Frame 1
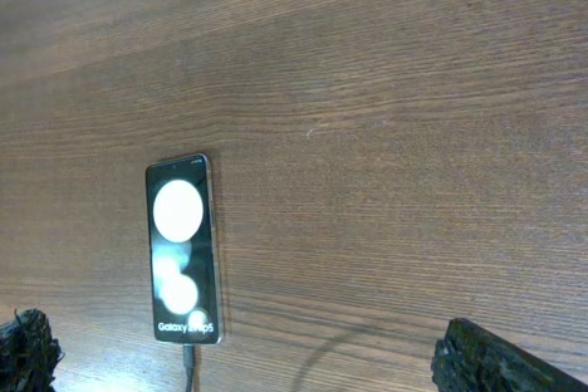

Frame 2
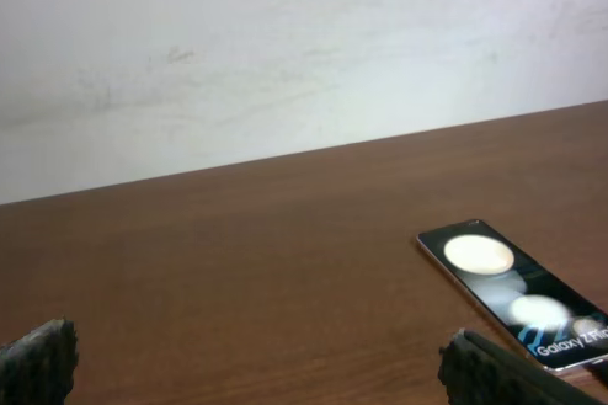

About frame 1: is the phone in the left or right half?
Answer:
left
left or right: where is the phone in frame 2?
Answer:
right
